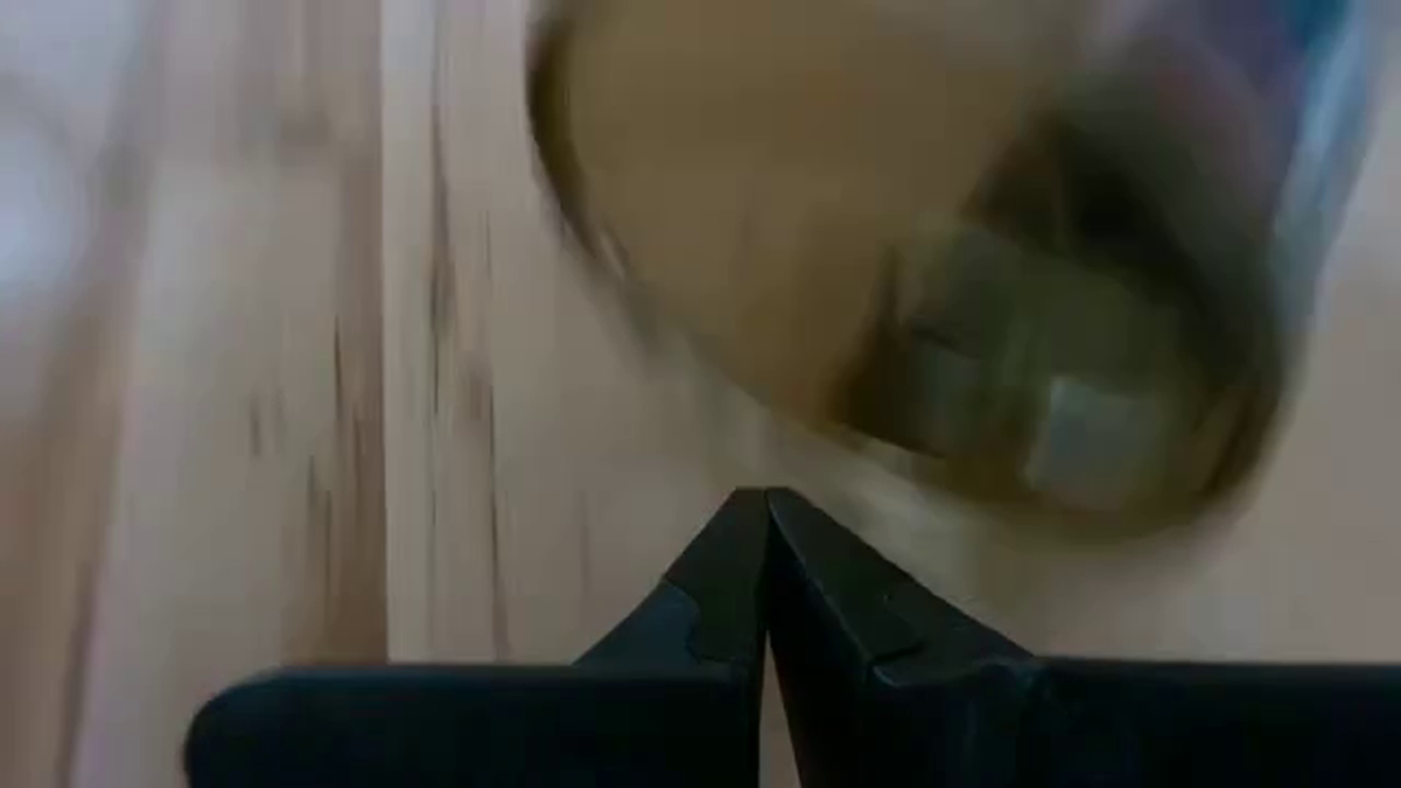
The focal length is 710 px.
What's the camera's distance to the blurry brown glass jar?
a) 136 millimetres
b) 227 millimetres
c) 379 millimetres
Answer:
a
